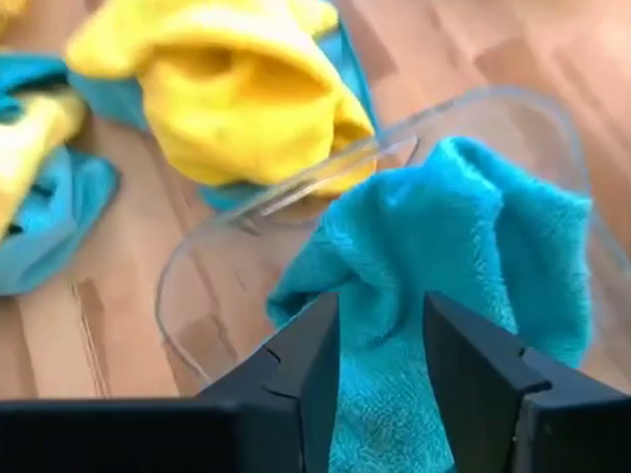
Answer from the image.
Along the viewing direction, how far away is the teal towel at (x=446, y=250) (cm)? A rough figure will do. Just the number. 16
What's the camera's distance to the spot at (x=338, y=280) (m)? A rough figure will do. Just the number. 0.19
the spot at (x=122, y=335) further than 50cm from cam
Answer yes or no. no
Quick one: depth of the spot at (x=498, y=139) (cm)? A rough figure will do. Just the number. 26
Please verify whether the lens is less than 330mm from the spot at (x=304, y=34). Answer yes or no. yes
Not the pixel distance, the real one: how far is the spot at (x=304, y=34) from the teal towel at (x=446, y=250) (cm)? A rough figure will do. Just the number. 16
